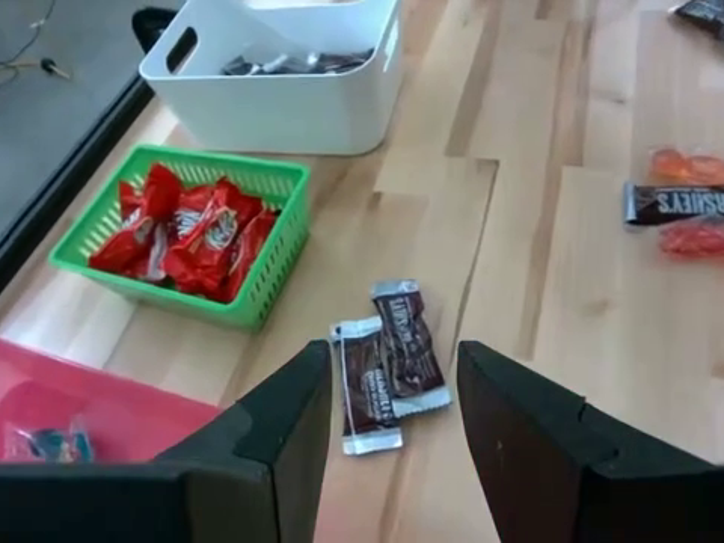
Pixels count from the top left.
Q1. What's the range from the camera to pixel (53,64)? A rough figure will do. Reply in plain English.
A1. From the lens, pixel (53,64) is about 243 centimetres away.

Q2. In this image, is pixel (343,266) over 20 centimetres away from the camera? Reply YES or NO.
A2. YES.

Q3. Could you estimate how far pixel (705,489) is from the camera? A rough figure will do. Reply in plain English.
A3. The camera is separated from pixel (705,489) by 4 centimetres.

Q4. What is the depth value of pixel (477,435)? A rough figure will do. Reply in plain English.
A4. From the lens, pixel (477,435) is about 9 centimetres away.

